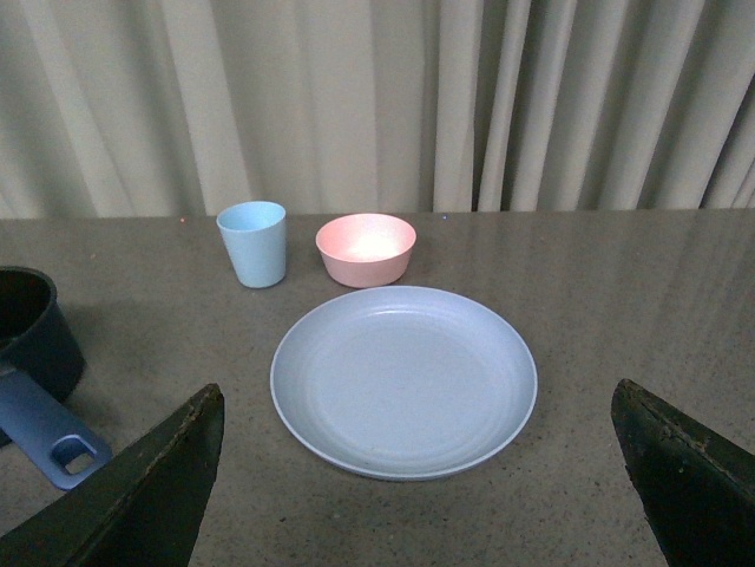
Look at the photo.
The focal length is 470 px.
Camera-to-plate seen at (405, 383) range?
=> 40.9 cm
